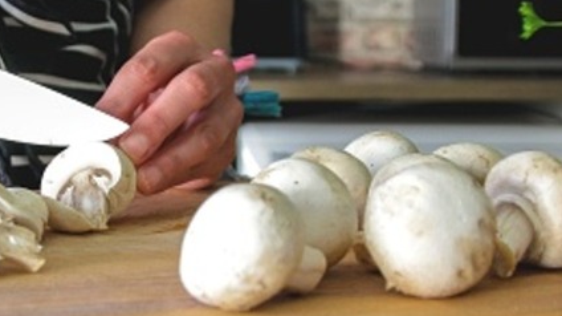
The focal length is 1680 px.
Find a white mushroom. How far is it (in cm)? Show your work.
Pixel: (428, 227)
Endpoints: (396, 159), (460, 292)
Size in the image = √((460 - 396)² + (292 - 159)²) = 148 px
Physical size ≈ 6.4 cm
Distance = focal length · physical size / size in the image = 1680 · 6.4 / 148 = 72.6 cm
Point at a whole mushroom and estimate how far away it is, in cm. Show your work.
Pixel: (247, 248)
Endpoints: (180, 255), (322, 254)
Size in the image = √((322 - 180)² + (255 - 254)²) = 142 px
Physical size ≈ 6.1 cm
Distance = focal length · physical size / size in the image = 1680 · 6.1 / 142 = 72.2 cm
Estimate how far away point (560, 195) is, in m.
0.781
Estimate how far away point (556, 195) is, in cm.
78.2
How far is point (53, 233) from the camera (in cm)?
87.4
